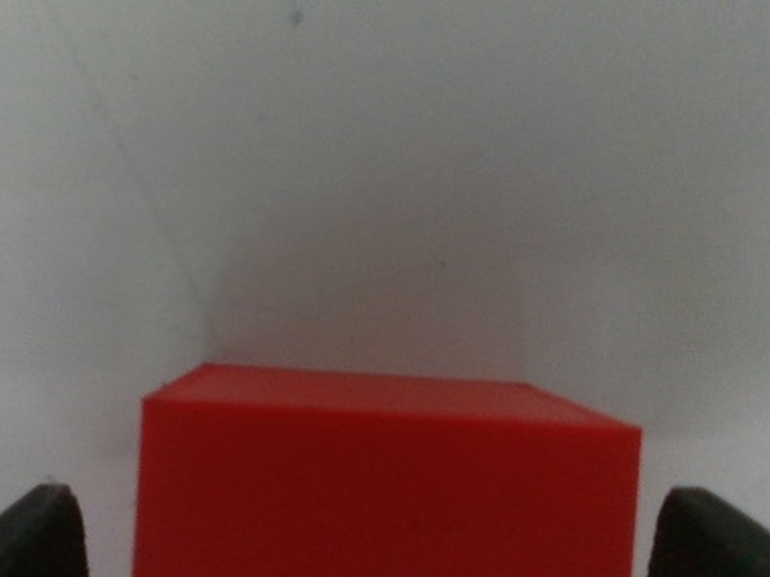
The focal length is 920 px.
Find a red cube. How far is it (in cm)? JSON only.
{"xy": [386, 535], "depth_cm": 9.8}
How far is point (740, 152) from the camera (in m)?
0.139
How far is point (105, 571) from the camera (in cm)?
14.1
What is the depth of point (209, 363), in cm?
13.9
